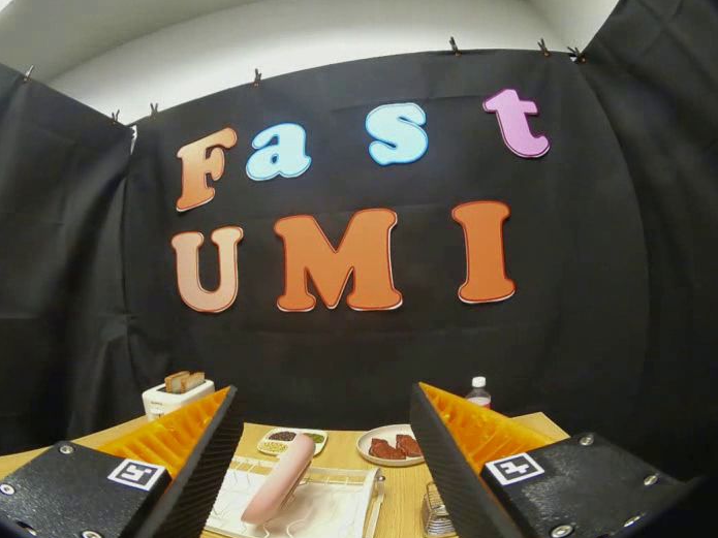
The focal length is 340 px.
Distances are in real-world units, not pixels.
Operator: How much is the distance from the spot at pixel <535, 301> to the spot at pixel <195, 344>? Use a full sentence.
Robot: The spot at pixel <535, 301> and the spot at pixel <195, 344> are 102.2cm apart.
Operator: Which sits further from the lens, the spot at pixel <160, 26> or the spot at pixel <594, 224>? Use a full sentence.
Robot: Between the spot at pixel <594, 224> and the spot at pixel <160, 26>, the more distant from the lens is the spot at pixel <160, 26>.
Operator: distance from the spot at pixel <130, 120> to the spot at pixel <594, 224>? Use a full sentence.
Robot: The spot at pixel <594, 224> lies at a distance from the spot at pixel <130, 120> of about 195.1cm.
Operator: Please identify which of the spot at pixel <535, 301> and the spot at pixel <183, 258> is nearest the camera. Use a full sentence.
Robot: For the spot at pixel <535, 301> versus the spot at pixel <183, 258>, closer to the camera is the spot at pixel <535, 301>.
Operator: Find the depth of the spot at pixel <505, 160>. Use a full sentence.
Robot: Measured from the camera, the spot at pixel <505, 160> is 86.4cm away.
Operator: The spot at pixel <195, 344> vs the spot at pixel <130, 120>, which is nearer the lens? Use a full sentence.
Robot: Between the spot at pixel <130, 120> and the spot at pixel <195, 344>, the nearer to the camera turns out to be the spot at pixel <195, 344>.
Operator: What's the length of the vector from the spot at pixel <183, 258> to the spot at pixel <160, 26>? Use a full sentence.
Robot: distance from the spot at pixel <183, 258> to the spot at pixel <160, 26> is roughly 190.8cm
